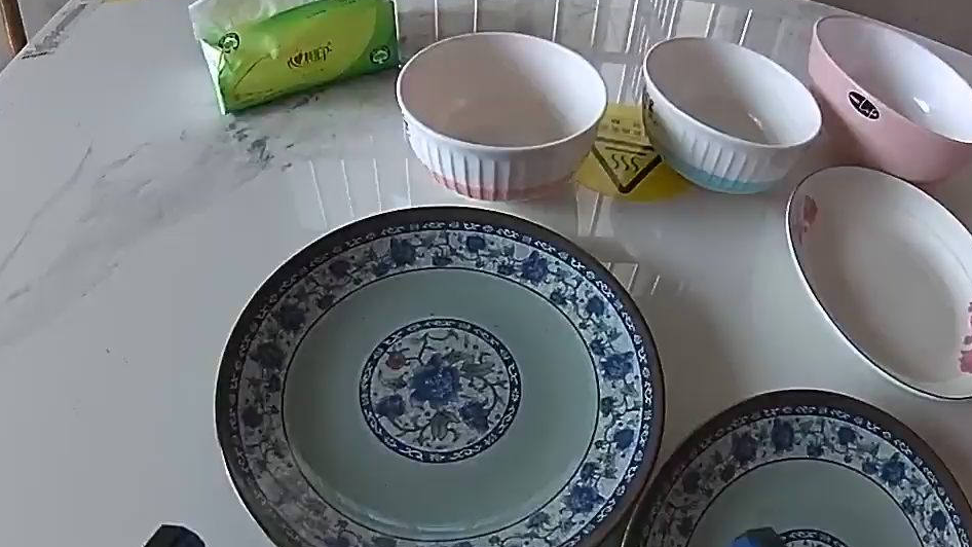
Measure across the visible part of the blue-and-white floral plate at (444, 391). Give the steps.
Physical span ≈ 19.5 cm
Edge pixels: (216, 407), (662, 407)
Span in the image = 662 - 216 = 446 px
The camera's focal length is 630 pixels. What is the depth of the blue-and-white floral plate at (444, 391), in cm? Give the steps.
Depth = focal length × physical span / span in the image = 630 × 19.5 / 446 = 27.5 cm
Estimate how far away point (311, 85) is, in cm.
41.2
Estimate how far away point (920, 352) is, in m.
0.302
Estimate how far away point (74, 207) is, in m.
0.363
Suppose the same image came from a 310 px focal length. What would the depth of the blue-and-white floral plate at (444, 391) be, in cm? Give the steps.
Depth = focal length × physical span / span in the image = 310 × 19.5 / 446 = 13.6 cm
